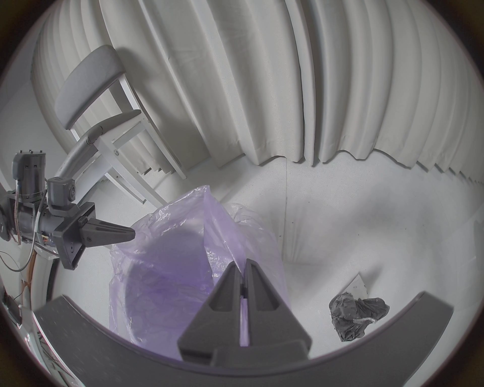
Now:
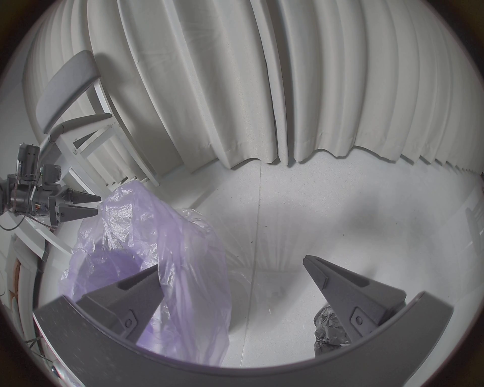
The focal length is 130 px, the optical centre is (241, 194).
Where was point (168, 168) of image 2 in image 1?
[194, 162]
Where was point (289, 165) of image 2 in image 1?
[313, 165]
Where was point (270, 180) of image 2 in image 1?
[295, 179]
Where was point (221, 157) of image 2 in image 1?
[249, 153]
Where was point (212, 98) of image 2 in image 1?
[244, 98]
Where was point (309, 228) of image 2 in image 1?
[331, 226]
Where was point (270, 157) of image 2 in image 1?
[297, 156]
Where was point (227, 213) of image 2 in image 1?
[256, 208]
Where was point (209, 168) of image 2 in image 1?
[236, 163]
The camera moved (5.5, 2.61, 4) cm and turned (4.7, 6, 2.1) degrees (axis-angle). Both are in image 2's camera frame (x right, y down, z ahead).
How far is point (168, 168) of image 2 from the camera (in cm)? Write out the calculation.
In image 1: (194, 162)
Lens distortion: too large to triangulate
Estimated depth: about 67.3 cm
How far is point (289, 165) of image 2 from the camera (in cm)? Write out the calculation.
In image 1: (313, 165)
Lens distortion: too large to triangulate
Estimated depth: about 51.1 cm
